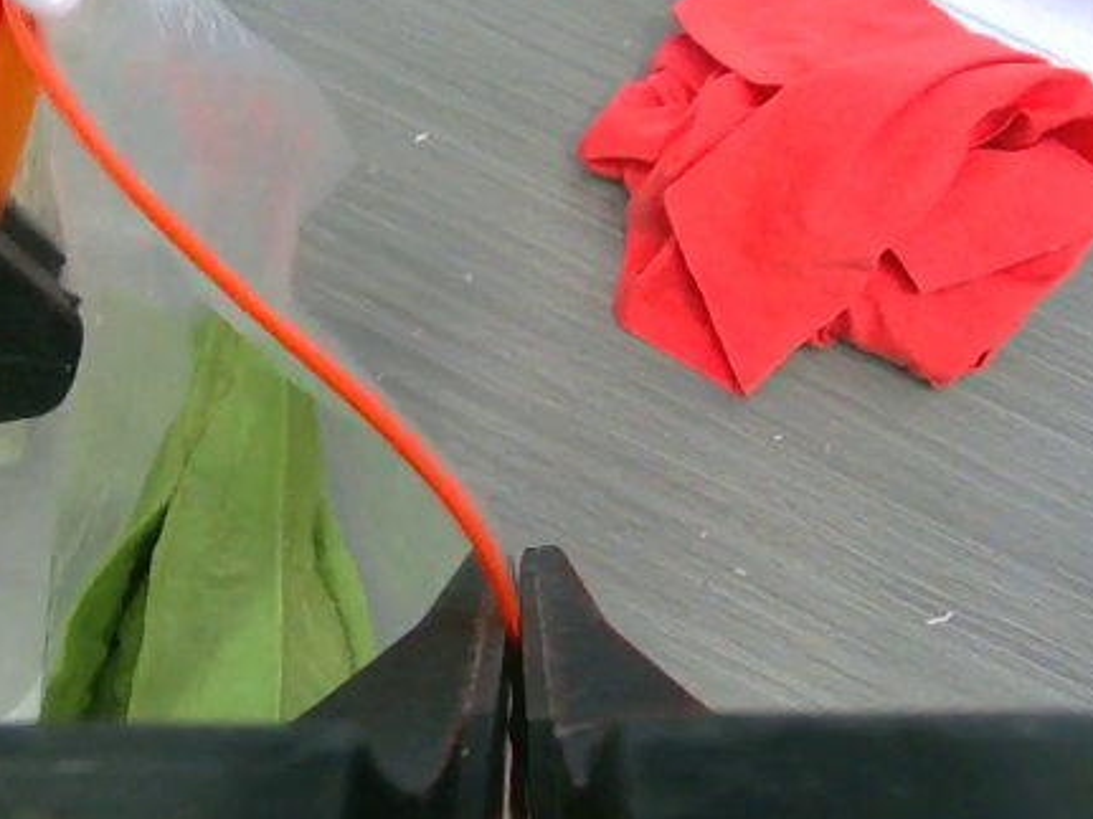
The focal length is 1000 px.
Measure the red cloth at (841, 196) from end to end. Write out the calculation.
True size ≈ 19.9 cm
Edge pixels: (634, 83), (1037, 303)
Apparent size = sqrt((1037 - 634)^2 + (303 - 83)^2) = 459 px
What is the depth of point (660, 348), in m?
0.445
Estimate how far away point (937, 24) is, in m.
0.418
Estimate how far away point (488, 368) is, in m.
0.434
